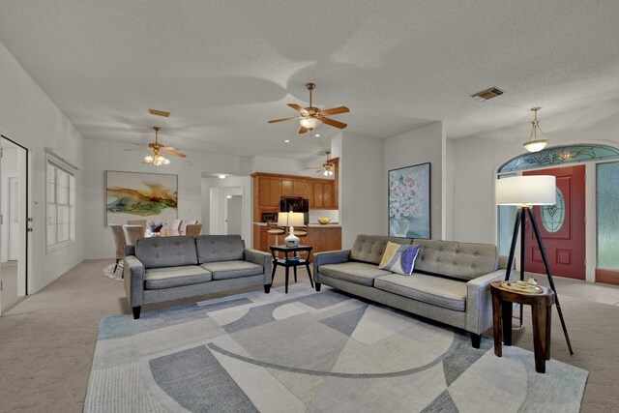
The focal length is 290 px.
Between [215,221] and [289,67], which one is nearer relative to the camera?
[289,67]

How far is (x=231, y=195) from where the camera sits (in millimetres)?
10117

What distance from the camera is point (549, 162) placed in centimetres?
535

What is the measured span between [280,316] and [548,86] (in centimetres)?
457

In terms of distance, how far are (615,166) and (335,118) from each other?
4577mm

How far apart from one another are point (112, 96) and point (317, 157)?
5.59m

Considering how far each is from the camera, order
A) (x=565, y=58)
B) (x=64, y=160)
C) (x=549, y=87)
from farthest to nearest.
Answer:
(x=64, y=160)
(x=549, y=87)
(x=565, y=58)

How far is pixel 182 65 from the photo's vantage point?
340cm

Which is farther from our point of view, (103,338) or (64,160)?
(64,160)

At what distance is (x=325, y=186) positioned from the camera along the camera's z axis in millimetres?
9359

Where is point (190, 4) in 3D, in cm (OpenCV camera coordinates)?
(-100, -170, 244)

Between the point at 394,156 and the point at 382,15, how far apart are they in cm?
424

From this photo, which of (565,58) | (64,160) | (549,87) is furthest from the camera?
(64,160)

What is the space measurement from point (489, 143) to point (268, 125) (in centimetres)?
464

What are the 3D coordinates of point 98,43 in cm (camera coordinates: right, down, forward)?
(-217, -168, 297)

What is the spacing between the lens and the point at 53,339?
2557 mm

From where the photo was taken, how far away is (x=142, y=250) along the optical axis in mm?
3650

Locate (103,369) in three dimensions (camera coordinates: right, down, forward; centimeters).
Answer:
(-147, 117, 207)

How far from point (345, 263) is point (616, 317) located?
3.06 meters

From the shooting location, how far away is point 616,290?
4.30 meters

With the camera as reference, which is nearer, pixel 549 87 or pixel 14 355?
pixel 14 355

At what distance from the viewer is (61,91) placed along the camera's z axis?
13.8 feet

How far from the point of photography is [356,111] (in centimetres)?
500
